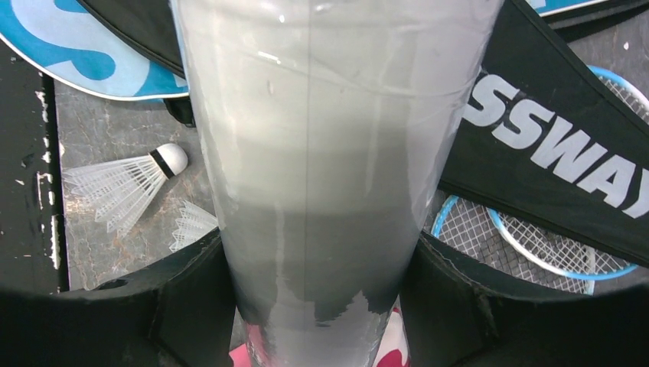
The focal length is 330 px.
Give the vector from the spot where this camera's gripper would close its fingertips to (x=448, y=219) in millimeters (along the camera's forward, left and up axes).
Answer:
(186, -129, -19)

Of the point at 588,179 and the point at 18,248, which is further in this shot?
the point at 588,179

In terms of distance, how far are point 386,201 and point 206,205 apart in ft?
0.838

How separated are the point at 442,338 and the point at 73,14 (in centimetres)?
31.5

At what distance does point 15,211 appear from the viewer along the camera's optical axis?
10.62 inches

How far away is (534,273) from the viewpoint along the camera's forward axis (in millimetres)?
363

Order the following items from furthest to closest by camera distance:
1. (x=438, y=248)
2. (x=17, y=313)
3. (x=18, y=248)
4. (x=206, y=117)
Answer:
(x=18, y=248)
(x=438, y=248)
(x=206, y=117)
(x=17, y=313)

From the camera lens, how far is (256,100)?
5.5 centimetres

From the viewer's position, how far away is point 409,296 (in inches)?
4.52

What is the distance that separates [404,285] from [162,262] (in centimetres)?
8.1

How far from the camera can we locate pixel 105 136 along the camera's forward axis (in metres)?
0.275

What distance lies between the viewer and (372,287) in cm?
9.5

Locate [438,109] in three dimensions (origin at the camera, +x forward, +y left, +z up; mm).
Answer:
(62, -22, 14)

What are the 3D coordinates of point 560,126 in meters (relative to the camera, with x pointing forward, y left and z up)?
(0.303, -0.220, 0.054)

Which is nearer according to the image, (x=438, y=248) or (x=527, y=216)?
(x=438, y=248)

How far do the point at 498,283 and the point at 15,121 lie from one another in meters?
0.349

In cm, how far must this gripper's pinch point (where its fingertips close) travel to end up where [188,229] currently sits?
18.8

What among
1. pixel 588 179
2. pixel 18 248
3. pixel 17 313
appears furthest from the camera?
pixel 588 179

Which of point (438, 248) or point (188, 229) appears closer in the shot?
point (438, 248)

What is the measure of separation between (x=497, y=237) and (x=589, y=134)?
13.0 cm

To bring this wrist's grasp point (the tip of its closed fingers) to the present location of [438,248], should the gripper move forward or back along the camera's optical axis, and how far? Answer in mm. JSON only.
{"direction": "back", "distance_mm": 47}

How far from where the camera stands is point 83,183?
234mm

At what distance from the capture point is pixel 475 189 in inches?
12.30

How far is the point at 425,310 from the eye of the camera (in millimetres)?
99

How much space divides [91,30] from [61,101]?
0.064 m

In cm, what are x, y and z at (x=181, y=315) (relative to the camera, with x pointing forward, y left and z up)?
(7.7, 3.3, -3.1)

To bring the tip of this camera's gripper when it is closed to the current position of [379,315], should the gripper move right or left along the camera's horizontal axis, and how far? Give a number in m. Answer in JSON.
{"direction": "right", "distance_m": 0.021}
